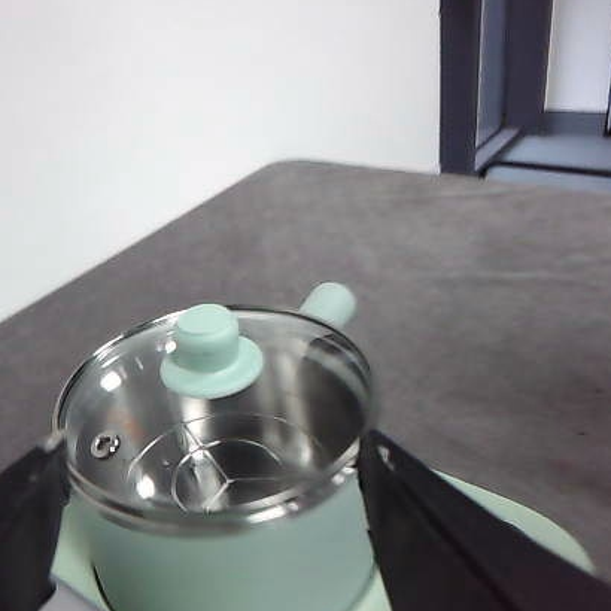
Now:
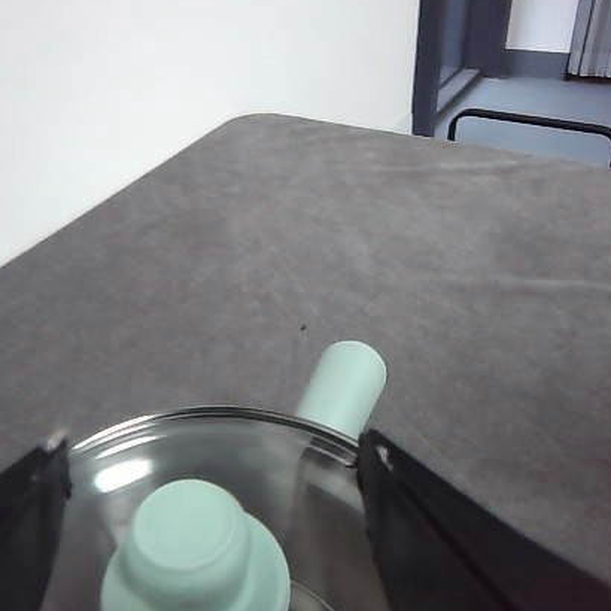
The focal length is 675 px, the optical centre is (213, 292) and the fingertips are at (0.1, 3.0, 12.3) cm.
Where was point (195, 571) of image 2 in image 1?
[209, 334]
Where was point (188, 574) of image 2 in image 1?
[205, 335]
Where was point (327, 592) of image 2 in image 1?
[310, 431]
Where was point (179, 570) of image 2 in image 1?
[200, 333]
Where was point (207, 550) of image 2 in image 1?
[215, 328]
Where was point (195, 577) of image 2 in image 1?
[209, 337]
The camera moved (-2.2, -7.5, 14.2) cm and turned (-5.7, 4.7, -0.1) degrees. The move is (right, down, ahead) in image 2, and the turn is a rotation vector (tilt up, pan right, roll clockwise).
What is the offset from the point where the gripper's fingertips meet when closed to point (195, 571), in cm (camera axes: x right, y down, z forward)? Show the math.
Same point in image 1: (209, 334)
Lens distortion: small
With the camera's turn undone = (209, 334) rotated by (5.7, -4.7, 0.1) degrees = (153, 267)
Shift in y = 267 - 571 = -304 px
Pixels from centre = 267 - 292 = -25 px
Depth = (focal length * move down - pixels from centre * move ahead) / shift = (675 * (-7.5) - (-25) * 14.2) / (-304) = (-5062.5 - (-355)) / (-304) = -4707.5 / (-304) = 15.5 cm
Right of the camera = (x - centre x) * depth / focal length = (195 - 213) * 15.5 / 675 = -0.4 cm
Down from the camera = (y - centre y) * depth / focal length = (571 - 292) * 15.5 / 675 = 6.4 cm
Offset = (right, down, depth) - fingertips = (-0.4, 6.4, 15.5) - (0.1, 3.0, 12.3) = (-0.5, 3.4, 3.2) cm
Would closing now pinch that exact spot? no
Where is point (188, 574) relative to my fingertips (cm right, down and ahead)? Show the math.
Same point in image 1: (205, 335)
Lens distortion: small
With the camera's turn undone = (205, 335) rotated by (5.7, -4.7, 0.1) degrees = (149, 268)
Shift in y = 268 - 574 = -306 px
Pixels from centre = 268 - 292 = -24 px
Depth = (focal length * move down - pixels from centre * move ahead) / shift = (675 * (-7.5) - (-24) * 14.2) / (-306) = (-5062.5 - (-340.8)) / (-306) = -4721.7 / (-306) = 15.4 cm
Right of the camera = (x - centre x) * depth / focal length = (188 - 213) * 15.4 / 675 = -0.6 cm
Down from the camera = (y - centre y) * depth / focal length = (574 - 292) * 15.4 / 675 = 6.4 cm
Offset = (right, down, depth) - fingertips = (-0.6, 6.4, 15.4) - (0.1, 3.0, 12.3) = (-0.7, 3.4, 3.1) cm
Would closing now pinch that exact spot? no
